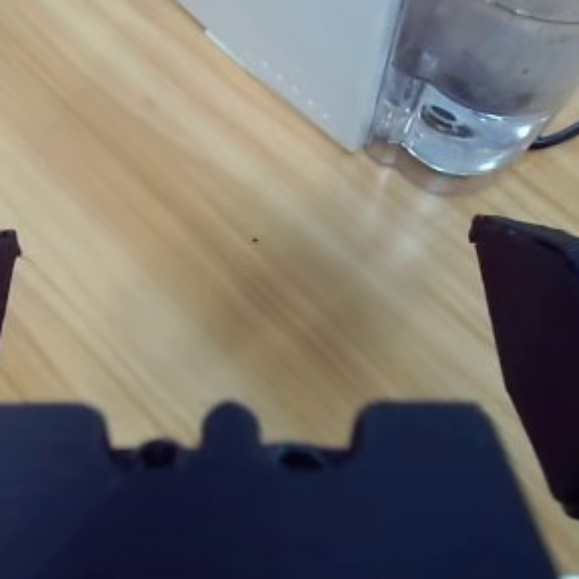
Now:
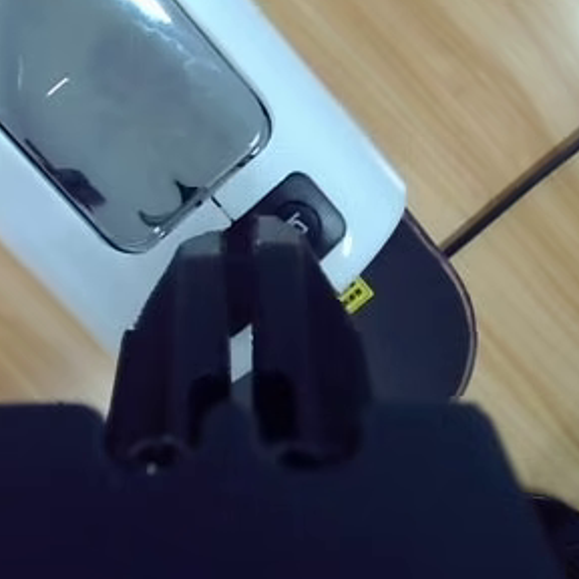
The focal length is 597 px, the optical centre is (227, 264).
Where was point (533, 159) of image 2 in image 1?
out of view
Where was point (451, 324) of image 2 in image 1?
out of view
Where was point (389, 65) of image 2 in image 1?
out of view
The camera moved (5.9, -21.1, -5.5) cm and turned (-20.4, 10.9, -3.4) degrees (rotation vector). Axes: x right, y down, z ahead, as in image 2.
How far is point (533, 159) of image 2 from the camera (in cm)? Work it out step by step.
Same point in image 1: out of view, so can't triangulate
Estimated depth ≈ 37.7 cm
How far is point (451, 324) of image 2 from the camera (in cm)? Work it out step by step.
Same point in image 1: out of view, so can't triangulate
Estimated depth ≈ 20.1 cm
